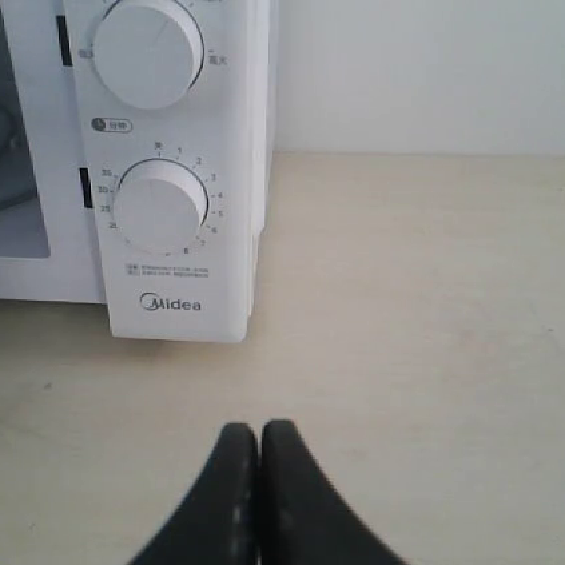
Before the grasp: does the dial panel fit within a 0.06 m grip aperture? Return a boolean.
true
